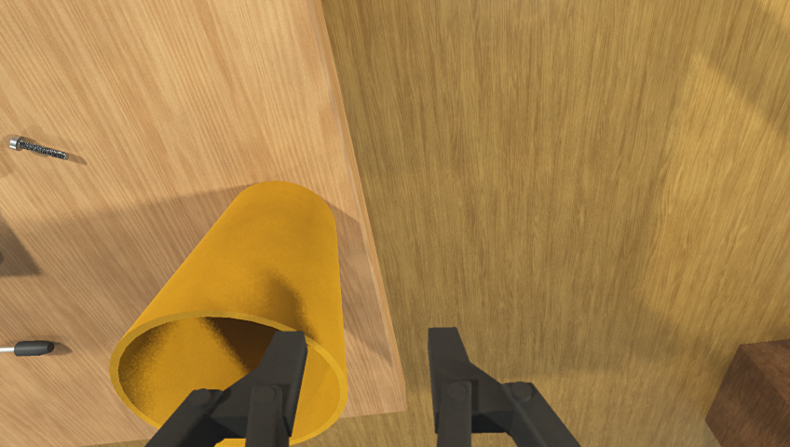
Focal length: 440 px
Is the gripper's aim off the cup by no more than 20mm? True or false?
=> False
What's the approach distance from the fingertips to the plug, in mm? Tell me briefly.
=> 115mm forward.
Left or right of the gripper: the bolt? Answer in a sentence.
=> I'm going with left.
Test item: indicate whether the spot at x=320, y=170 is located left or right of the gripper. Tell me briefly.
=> Left.
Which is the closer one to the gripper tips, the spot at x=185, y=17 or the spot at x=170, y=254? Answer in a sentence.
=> It would be the spot at x=185, y=17.
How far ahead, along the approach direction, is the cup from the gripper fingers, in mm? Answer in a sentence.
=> I'd say 36mm.
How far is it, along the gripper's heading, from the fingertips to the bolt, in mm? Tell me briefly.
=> Approx. 118mm.
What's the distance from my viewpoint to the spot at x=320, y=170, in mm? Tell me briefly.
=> Maybe 237mm.
